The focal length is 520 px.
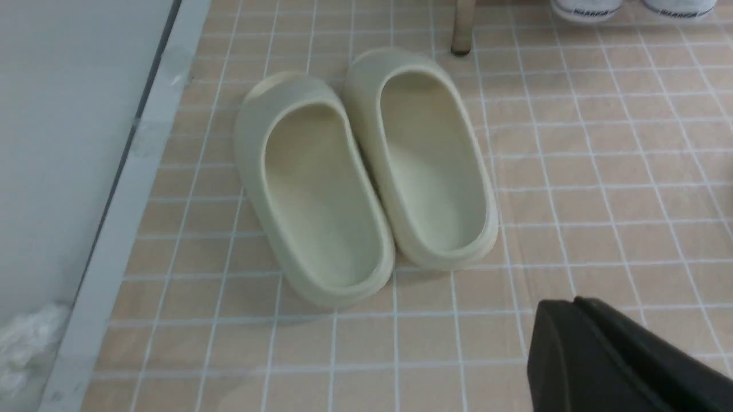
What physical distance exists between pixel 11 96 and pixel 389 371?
570 mm

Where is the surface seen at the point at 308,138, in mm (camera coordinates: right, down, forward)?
(-56, -69, 479)

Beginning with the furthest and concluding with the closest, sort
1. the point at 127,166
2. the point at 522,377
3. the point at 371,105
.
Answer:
the point at 127,166, the point at 371,105, the point at 522,377

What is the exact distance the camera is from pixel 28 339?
421mm

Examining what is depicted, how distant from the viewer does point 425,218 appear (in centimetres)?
44.7

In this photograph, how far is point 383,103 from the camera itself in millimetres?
488

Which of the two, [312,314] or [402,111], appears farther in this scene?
[402,111]

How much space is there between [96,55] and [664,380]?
2.417 ft

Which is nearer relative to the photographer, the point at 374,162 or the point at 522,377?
the point at 522,377

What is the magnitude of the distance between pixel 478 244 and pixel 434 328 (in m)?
0.076

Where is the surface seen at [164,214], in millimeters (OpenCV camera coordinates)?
(-194, 2, 491)

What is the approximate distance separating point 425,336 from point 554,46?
0.389 meters

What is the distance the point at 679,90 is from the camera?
1.798 ft

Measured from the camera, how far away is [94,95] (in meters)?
0.620

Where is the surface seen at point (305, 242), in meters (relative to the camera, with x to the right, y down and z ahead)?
(-0.054, 0.026, 0.440)

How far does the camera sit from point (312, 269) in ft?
1.366

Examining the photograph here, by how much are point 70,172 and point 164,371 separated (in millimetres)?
275

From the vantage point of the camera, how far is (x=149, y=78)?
2.050 ft

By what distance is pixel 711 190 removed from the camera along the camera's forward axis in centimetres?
47.1

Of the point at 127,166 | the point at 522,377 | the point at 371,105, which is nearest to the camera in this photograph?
the point at 522,377

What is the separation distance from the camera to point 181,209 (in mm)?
493

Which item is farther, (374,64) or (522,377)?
(374,64)

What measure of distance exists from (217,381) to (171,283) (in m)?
0.102
